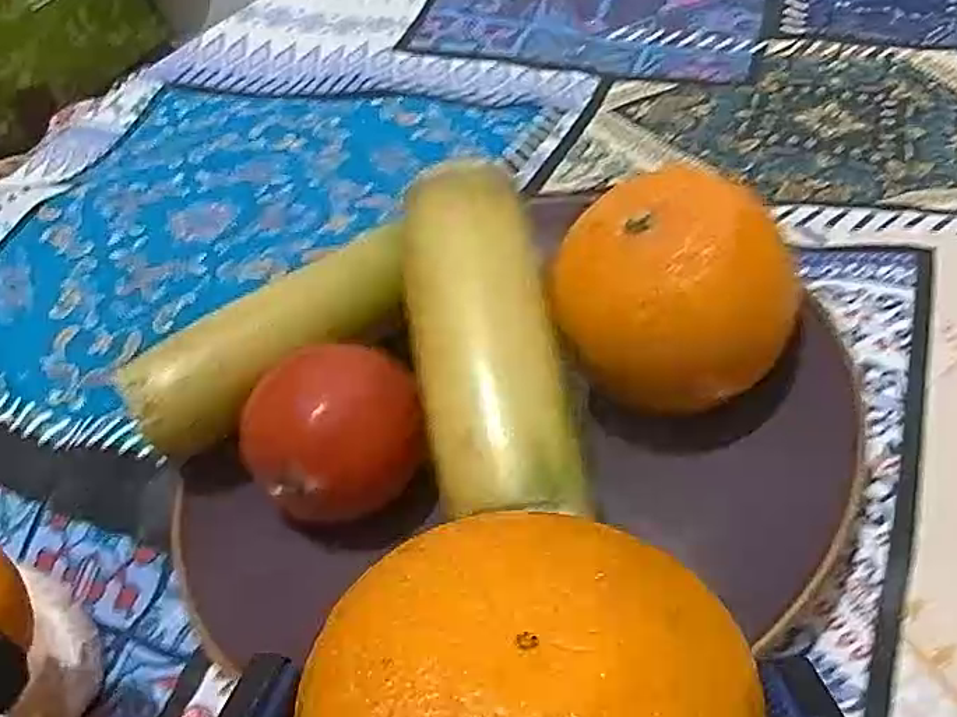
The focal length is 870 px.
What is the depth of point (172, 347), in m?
0.236
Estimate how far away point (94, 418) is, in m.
0.296
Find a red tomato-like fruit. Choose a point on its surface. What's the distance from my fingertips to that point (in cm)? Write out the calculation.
Where the fingertips would meet: at (530, 704), depth ≈ 12.9 cm
Red tomato-like fruit: at (329, 425), depth ≈ 21.6 cm
Forward = object depth − fingertip depth = 21.6 − 12.9 = 8.7 cm
Right of the fingertips ≈ -5.0 cm
Down from the fingertips ≈ -4.7 cm
Distance = √(forward² + right² + down²) = √(8.7² + (-5.0)² + (-4.7)²) = 11.1 cm
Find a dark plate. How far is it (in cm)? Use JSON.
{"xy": [748, 494], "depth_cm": 21.8}
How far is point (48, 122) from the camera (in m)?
1.010
